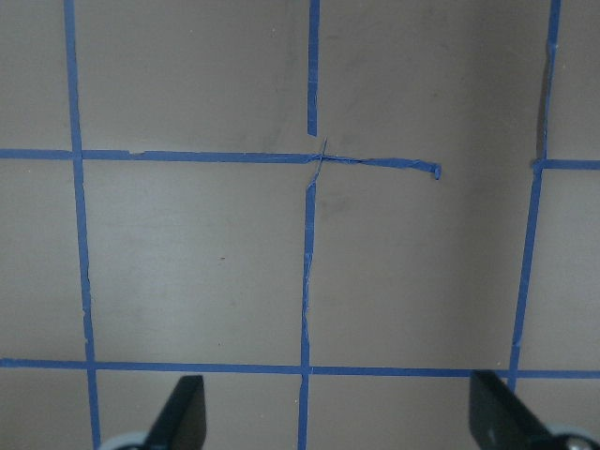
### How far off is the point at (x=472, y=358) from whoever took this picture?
I'd say 49.3 cm.

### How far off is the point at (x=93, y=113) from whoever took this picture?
I'd say 44.5 cm.

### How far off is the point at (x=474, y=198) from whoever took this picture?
I'd say 46.0 cm.

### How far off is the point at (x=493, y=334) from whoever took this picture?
I'd say 48.7 cm.

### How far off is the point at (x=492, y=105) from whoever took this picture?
I'd say 44.3 cm.

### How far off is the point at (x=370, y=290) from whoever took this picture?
I'd say 47.8 cm.

